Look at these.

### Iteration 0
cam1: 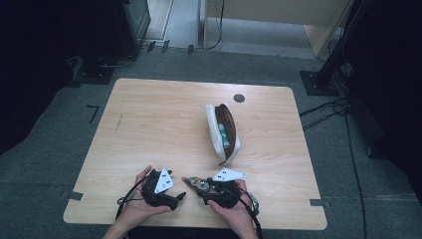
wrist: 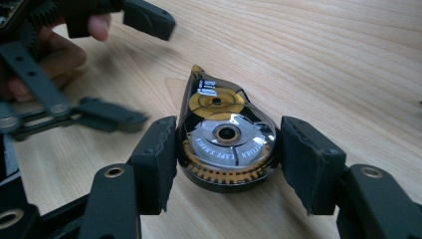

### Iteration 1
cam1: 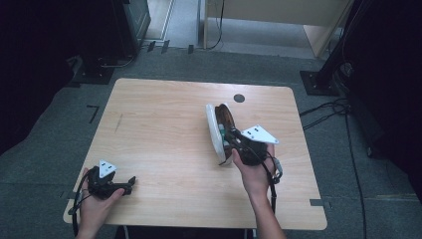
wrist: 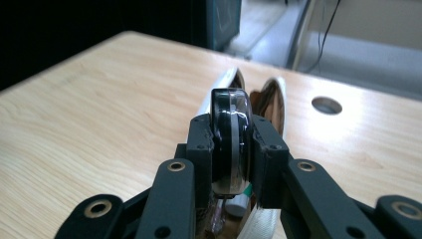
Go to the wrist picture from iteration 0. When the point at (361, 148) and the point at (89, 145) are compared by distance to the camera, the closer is the point at (361, 148).
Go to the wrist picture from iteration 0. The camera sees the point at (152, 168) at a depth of 67 mm.
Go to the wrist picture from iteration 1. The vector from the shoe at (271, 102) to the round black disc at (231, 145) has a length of 160 mm.
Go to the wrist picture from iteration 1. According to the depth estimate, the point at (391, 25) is 1160 mm from the camera.
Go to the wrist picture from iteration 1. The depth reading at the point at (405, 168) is 278 mm.
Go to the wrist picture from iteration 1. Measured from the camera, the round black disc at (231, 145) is 89 mm away.
